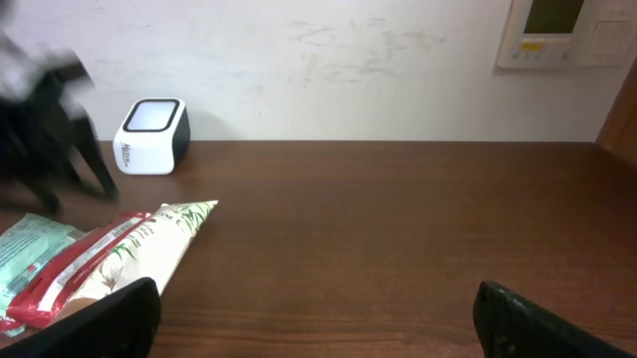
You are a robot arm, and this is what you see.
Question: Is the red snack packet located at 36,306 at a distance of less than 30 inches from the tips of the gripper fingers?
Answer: Yes

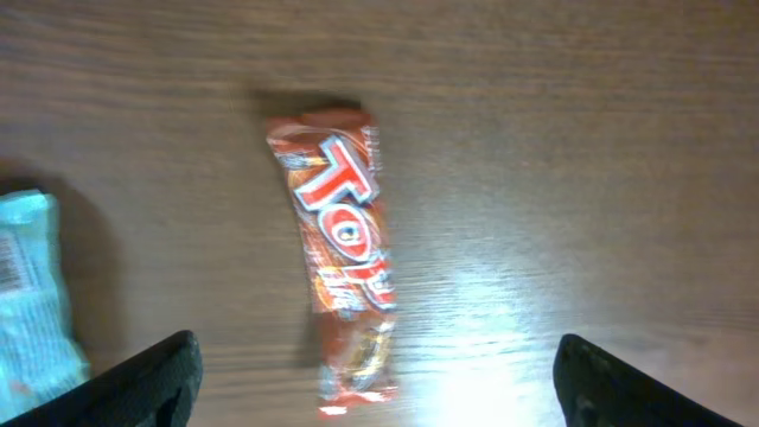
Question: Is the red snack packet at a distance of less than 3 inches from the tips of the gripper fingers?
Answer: No

